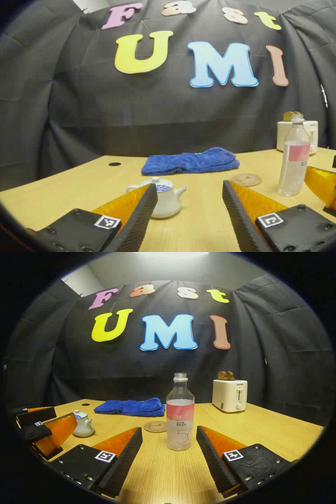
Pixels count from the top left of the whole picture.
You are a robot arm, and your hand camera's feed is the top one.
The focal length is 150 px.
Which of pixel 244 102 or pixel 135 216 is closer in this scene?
pixel 135 216

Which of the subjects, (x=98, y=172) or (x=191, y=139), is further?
(x=191, y=139)

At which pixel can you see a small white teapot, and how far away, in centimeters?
[162,200], 22.5 centimeters

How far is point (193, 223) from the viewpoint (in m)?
0.199

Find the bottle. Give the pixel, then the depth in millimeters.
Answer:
(294,157), 203 millimeters

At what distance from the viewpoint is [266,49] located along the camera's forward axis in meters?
0.642

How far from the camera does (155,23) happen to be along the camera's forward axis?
29.07 inches

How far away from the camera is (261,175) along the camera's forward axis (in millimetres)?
360

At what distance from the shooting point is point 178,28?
2.378 ft

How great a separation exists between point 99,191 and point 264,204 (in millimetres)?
400

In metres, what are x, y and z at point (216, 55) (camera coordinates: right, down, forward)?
(0.264, -0.456, 0.696)

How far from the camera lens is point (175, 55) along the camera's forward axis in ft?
2.389

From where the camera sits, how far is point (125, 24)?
757 millimetres

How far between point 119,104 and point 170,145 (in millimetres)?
368

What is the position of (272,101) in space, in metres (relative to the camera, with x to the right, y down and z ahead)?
(0.586, -0.154, 0.655)

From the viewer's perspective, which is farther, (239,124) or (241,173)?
(239,124)

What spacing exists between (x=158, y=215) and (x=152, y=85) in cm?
67.4

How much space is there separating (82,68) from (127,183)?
2.679 feet

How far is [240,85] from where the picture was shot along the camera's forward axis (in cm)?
67.7
